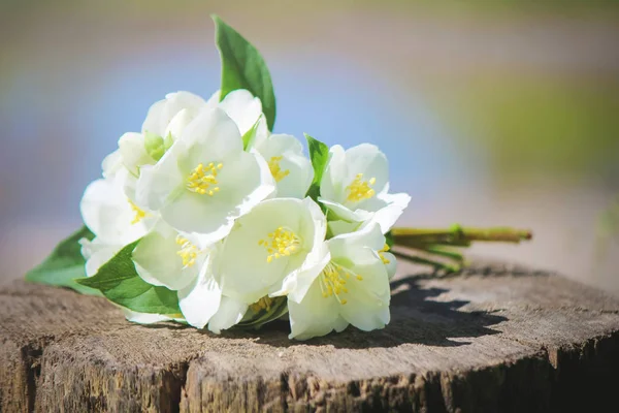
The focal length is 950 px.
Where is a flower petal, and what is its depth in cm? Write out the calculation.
Location: (200, 297)
Edge pixels: (193, 325), (210, 257)
Size in pixels = √((210 - 193)² + (325 - 257)²) = 70 px
True size ≈ 2.1 cm
Depth = focal length · true size / size in pixels = 950 · 2.1 / 70 = 28.5 cm
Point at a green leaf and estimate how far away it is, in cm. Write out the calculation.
Location: (243, 68)
Edge pixels: (213, 16), (274, 123)
Size in pixels = √((274 - 213)² + (123 - 16)²) = 123 px
True size ≈ 4.1 cm
Depth = focal length · true size / size in pixels = 950 · 4.1 / 123 = 31.7 cm
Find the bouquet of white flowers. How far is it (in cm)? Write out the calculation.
Location: (241, 219)
Edge pixels: (80, 207), (526, 235)
Size in pixels = √((526 - 80)² + (235 - 207)²) = 447 px
True size ≈ 13.2 cm
Depth = focal length · true size / size in pixels = 950 · 13.2 / 447 = 28.1 cm
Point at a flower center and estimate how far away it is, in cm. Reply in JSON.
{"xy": [281, 244], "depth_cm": 27.5}
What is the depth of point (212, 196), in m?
0.279
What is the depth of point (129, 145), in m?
0.278
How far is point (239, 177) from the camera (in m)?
0.279
